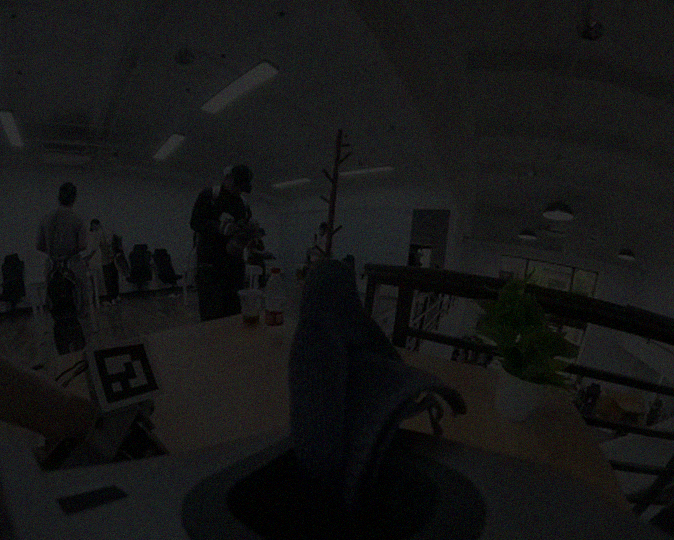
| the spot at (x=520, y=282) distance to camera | 0.39m. |
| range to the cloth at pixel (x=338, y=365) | 0.08m. |
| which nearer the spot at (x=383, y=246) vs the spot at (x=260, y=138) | The spot at (x=260, y=138). |
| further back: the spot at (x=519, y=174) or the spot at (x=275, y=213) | The spot at (x=275, y=213). |
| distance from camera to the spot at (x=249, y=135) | 4.15m. |
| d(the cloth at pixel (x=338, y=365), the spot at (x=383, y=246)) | 5.41m. |
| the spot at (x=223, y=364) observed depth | 0.48m. |
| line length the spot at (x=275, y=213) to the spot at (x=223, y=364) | 6.26m. |
